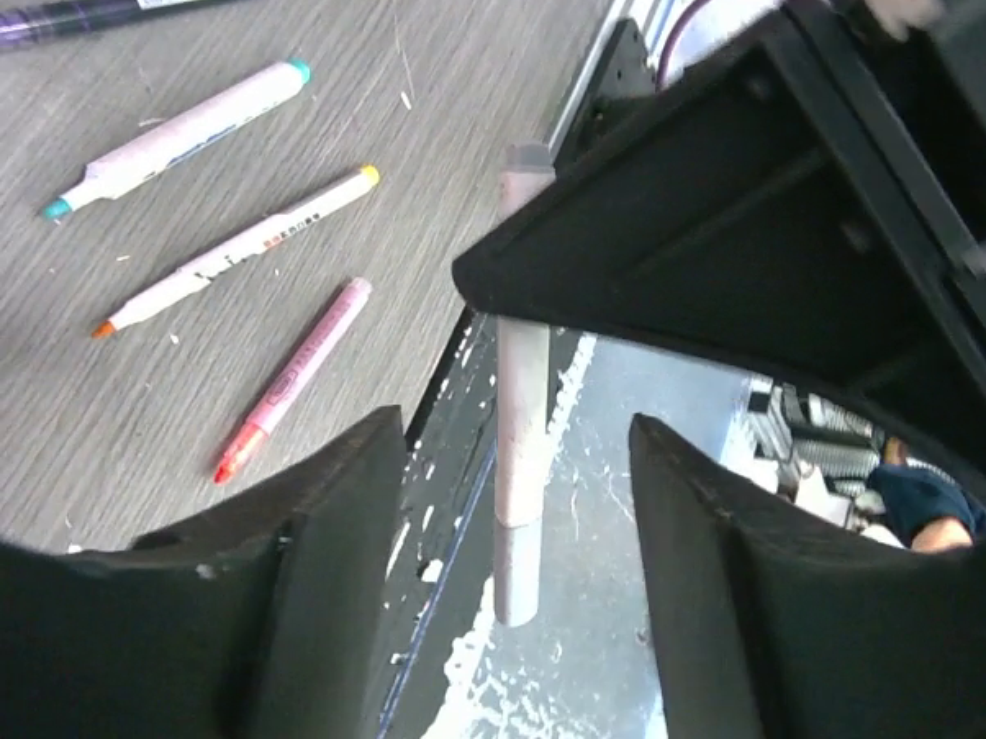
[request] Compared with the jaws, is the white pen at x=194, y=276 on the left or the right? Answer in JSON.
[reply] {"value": "left"}
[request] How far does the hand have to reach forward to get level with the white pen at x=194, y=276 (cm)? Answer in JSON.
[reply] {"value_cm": 8.4}
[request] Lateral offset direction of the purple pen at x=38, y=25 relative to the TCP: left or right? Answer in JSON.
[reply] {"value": "left"}
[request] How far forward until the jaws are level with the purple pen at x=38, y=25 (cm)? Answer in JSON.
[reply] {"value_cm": 11.1}
